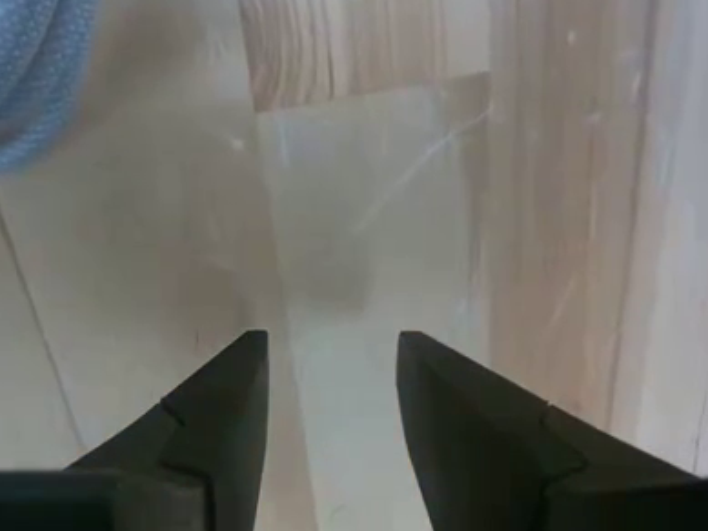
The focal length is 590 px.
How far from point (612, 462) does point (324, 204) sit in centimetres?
6.2

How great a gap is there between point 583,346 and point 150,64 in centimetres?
11.2

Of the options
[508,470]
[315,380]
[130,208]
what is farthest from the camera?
[315,380]

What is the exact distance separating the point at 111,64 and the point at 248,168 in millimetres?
27

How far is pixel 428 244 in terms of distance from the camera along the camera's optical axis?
0.119 metres

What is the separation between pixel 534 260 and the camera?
0.425 ft

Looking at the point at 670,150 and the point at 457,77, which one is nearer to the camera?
the point at 457,77

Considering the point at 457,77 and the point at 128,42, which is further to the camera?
the point at 457,77

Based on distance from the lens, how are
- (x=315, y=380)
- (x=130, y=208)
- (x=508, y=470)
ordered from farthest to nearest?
(x=315, y=380)
(x=130, y=208)
(x=508, y=470)

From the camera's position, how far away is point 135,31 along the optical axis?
0.281ft

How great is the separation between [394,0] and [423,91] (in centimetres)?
1.6

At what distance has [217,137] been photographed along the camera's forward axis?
9.6cm

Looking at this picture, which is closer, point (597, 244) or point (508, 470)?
point (508, 470)

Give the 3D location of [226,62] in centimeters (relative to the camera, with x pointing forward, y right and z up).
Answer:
(9.2, -2.1, 3.3)

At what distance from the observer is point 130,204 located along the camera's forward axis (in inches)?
3.74

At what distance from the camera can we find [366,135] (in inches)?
4.15

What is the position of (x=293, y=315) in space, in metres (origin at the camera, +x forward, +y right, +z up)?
(0.114, -0.012, -0.010)

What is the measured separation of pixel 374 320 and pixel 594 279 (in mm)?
52

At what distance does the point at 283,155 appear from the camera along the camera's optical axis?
0.101 m

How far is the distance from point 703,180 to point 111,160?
12.3cm

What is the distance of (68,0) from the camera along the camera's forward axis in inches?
2.71

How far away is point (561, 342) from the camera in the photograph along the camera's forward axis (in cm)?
14.1

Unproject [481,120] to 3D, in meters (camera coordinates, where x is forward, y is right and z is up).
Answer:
(0.112, 0.023, 0.027)
